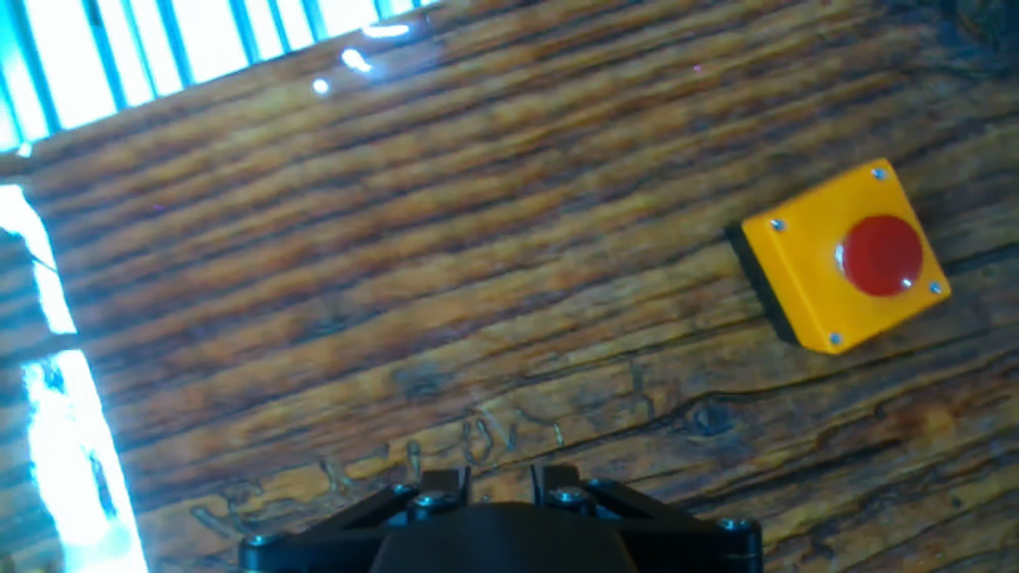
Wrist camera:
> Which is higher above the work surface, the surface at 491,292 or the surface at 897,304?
the surface at 897,304
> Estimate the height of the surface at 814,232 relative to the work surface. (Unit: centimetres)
6.4 centimetres
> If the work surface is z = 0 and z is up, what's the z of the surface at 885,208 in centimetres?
6.4 centimetres
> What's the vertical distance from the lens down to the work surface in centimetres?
41.8 centimetres
